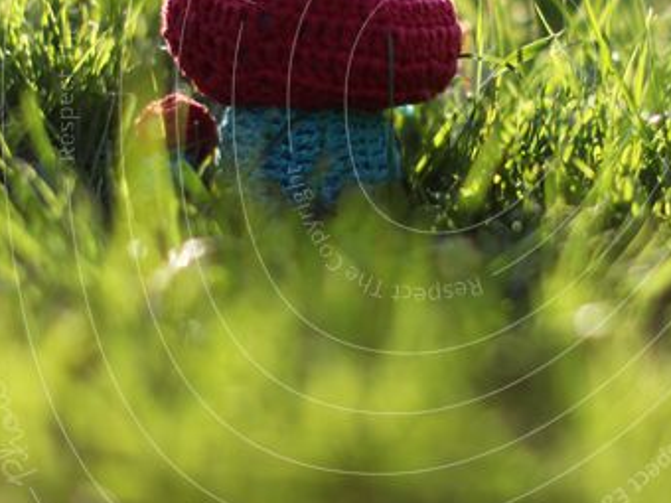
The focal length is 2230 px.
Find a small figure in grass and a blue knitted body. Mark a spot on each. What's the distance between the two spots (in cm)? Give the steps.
Small figure in grass: pixel (304, 62), depth ~ 52.0 cm
Blue knitted body: pixel (308, 148), depth ~ 53.4 cm
Offset across the image ~ 2.0 cm
Depth offset = 53.4 - 52.0 = 1.4 cm
Straight-line distance = sqrt(offset across the image**2 + depth offset**2) = sqrt(2.0**2 + 1.4**2) = 2.4 cm
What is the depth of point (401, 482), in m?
0.45
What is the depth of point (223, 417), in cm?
45.2
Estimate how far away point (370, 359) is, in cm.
47.3
